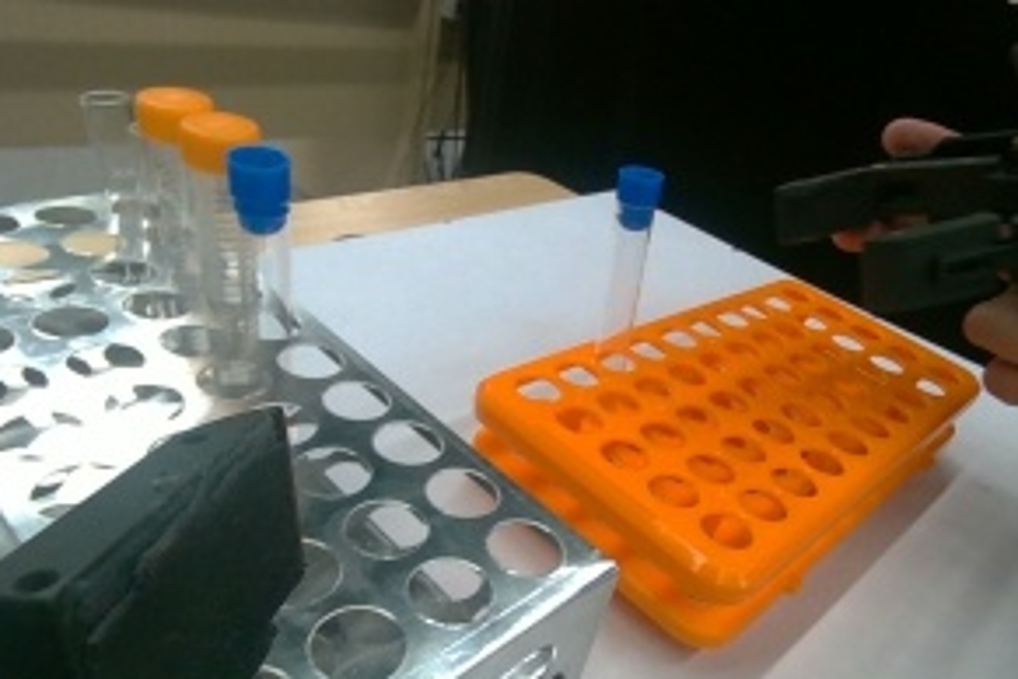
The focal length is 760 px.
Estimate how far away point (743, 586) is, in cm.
23.0
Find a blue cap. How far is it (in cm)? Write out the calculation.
Pixel: (260, 166)
Opposite edges: (258, 145), (258, 232)
Size in pixels = 232 − 145 = 87 px
Real size ≈ 2.3 cm
Distance from the camera = focal length × real size / size in pixels = 760 × 2.3 / 87 = 20.1 cm
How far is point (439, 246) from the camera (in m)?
0.491
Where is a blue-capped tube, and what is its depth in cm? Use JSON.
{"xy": [638, 183], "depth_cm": 27.1}
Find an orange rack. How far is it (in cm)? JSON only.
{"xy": [711, 442], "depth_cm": 28.4}
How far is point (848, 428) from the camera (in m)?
0.314
